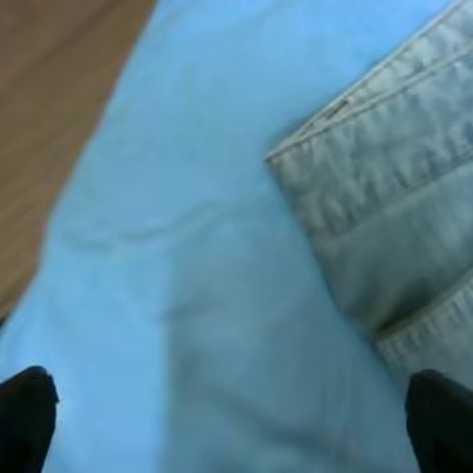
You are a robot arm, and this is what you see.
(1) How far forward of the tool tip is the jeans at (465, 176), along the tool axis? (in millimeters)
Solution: 116 millimeters
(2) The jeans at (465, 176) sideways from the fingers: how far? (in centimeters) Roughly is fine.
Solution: right: 11 centimeters
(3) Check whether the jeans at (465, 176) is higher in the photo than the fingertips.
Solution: yes
